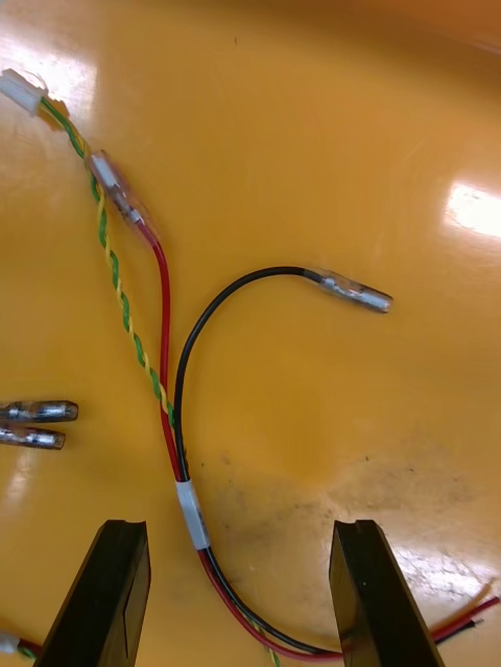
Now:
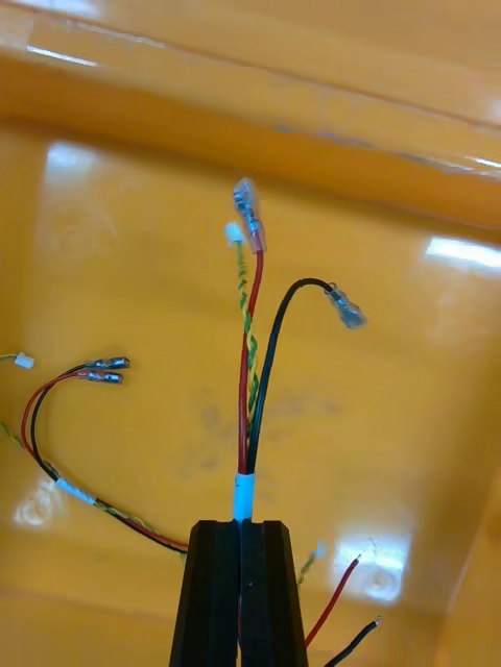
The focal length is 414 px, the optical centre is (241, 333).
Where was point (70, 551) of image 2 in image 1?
out of view
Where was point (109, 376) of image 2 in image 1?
[34, 437]
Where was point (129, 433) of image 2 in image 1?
[80, 534]
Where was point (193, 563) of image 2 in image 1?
on the gripper
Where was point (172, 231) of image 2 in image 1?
[169, 139]
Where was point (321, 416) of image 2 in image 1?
[439, 510]
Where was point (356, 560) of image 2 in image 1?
out of view
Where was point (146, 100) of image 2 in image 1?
out of view
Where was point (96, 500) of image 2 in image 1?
[19, 643]
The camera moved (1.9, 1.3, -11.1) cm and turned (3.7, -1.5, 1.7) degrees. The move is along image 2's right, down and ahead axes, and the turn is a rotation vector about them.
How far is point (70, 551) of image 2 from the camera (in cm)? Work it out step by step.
Match in image 1: out of view, so can't triangulate
Depth by eye ≈ 24.3 cm
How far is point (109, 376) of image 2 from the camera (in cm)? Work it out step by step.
Match in image 1: (34, 437)
Lens distortion: small
With the camera's turn undone = (34, 437) rotated by (-3.7, 1.5, -1.7) degrees = (47, 470)
Disparity in y = 470 - 376 = 94 px
Pixels from centre = 470 - 333 = 137 px
Depth = (focal length × move down - pixels from centre × move ahead) / disparity = (414 × 1.3 - 137 × (-11.1)) / 94 = (538.2 - (-1520.7)) / 94 = 2058.9 / 94 = 21.9 cm
